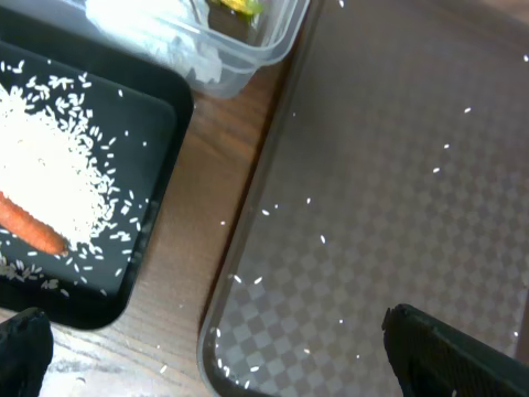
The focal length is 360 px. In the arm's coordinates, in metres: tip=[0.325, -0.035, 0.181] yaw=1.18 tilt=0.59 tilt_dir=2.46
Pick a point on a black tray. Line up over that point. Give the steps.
Black tray: at (148, 111)
Where the gripper would land: (167, 267)
Gap right in the picture ~ -0.019 m
Gap up in the picture ~ 0.123 m
Picture right, in the arm's axes = (cos(yaw), sin(yaw)) = (cos(1.18), sin(1.18)) = (0.381, 0.925)
Picture up, in the arm's axes = (-sin(yaw), cos(yaw)) = (-0.925, 0.381)
Move = gap right * picture right + gap up * picture up = -0.019 * (0.381, 0.925) + 0.123 * (-0.925, 0.381) = (-0.121, 0.029) m
Goal = tip + move = (0.325, -0.035) + (-0.121, 0.029) = (0.204, -0.006) m
Length of the move = sqrt((-0.121)**2 + 0.029**2) = 0.124 m
Lined up before moving (within 0.02 m)? 0.124 >= 0.02, so no
